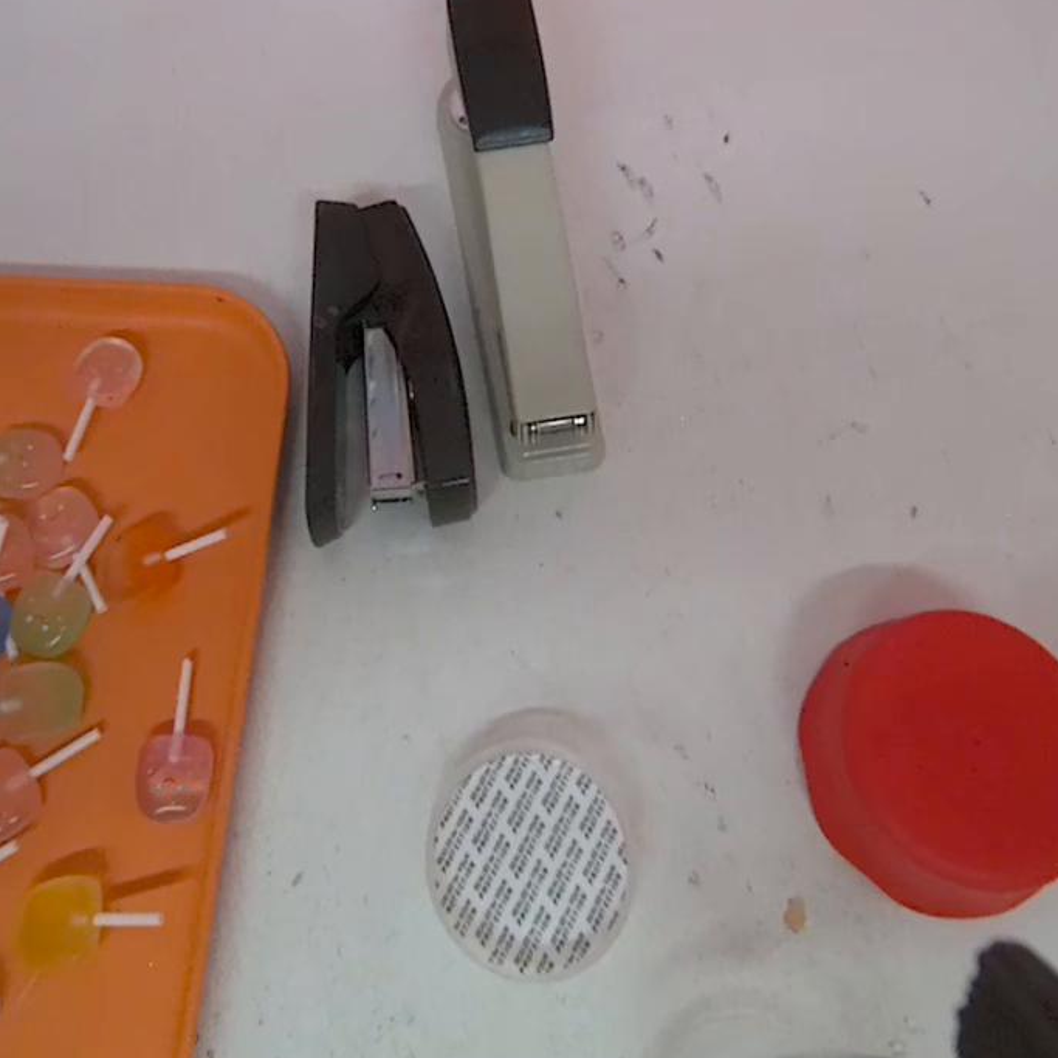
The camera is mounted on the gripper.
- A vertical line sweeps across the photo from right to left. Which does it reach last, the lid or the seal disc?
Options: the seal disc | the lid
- the seal disc
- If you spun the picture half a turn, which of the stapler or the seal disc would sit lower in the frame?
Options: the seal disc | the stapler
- the stapler
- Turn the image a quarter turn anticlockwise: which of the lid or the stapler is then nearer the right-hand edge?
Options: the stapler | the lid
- the lid
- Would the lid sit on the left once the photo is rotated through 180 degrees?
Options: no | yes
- yes
